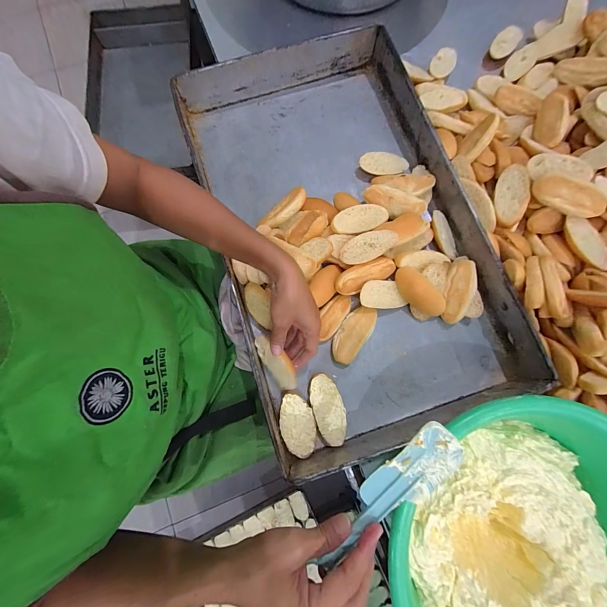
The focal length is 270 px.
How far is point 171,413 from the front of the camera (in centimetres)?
24.7

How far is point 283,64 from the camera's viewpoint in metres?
0.461

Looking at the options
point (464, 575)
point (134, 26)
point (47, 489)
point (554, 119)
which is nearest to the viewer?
point (47, 489)

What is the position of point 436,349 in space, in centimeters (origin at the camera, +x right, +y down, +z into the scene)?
(20.1, 7.0, 41.0)

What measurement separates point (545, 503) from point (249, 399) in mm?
368

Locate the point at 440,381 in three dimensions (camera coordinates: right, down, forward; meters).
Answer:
(0.201, 0.114, 0.398)

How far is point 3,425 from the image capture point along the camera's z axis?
140 mm

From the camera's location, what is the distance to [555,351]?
1.203 ft

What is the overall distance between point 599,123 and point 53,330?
0.696 m

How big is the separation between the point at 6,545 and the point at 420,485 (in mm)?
256

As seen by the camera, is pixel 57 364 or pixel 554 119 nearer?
pixel 57 364

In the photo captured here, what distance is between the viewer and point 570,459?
329 millimetres

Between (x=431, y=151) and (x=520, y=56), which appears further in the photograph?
(x=520, y=56)

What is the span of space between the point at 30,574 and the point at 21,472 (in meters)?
0.067

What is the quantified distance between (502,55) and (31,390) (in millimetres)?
800

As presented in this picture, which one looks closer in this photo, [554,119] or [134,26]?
[554,119]

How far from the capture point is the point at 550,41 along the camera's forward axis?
19.11 inches

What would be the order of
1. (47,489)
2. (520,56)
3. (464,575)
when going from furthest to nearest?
(520,56) → (464,575) → (47,489)

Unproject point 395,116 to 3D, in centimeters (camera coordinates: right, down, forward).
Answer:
(16.4, -33.1, 48.0)

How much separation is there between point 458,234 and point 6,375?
20.01 inches

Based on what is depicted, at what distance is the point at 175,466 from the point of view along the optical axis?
0.357 meters

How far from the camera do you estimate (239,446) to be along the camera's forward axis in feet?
1.324

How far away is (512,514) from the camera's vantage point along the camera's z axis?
1.011ft
